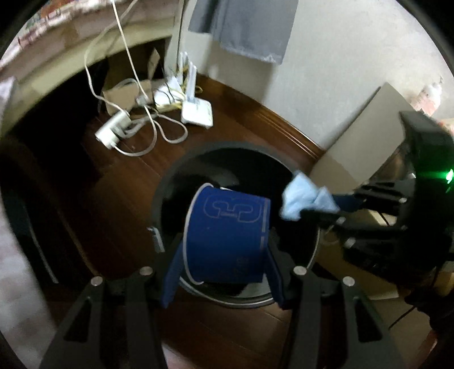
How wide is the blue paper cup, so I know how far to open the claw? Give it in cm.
~5.3 centimeters.

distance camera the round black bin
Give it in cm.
~31.7 centimeters.

